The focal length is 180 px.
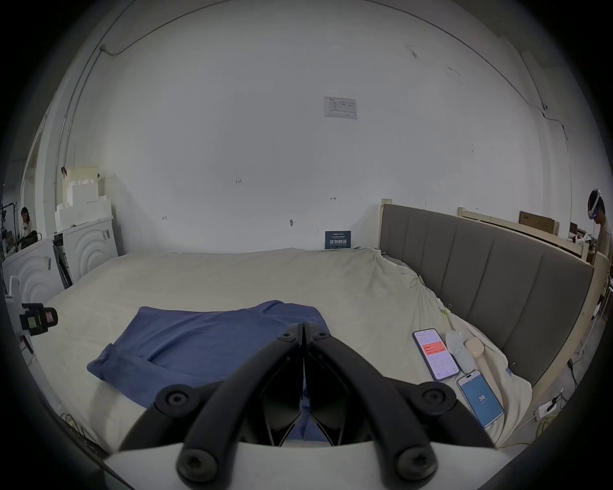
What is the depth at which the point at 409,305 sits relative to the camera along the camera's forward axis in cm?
50.9

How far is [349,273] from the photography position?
0.779 meters

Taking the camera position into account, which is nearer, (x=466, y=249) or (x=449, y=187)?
(x=466, y=249)

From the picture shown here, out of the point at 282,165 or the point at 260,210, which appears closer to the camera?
the point at 282,165

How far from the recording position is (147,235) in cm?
111.5

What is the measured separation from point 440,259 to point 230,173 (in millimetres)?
1218

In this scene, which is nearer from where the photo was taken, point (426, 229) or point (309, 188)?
point (426, 229)

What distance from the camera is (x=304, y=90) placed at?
3.006 ft

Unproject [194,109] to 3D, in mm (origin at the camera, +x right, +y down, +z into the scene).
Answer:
(-802, -970, 888)

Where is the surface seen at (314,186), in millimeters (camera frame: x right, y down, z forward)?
(51, -375, 1111)

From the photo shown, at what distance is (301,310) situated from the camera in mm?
515

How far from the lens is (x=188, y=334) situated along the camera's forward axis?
39.9 cm

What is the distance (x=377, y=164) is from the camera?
3.559 feet

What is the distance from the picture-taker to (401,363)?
32.3 centimetres

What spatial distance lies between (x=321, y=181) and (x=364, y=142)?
1.335ft

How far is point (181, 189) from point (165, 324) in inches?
39.85

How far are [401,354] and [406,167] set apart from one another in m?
1.209

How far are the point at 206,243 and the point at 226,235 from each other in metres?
0.179

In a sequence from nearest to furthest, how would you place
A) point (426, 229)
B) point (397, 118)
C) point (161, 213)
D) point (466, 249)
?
point (466, 249) < point (426, 229) < point (397, 118) < point (161, 213)

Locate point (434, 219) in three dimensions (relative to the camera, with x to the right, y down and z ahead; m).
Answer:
(0.491, -0.100, 0.585)

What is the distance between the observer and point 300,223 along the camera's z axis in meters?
1.171

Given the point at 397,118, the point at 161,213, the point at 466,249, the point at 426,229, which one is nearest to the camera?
the point at 466,249

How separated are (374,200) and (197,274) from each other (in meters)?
1.147
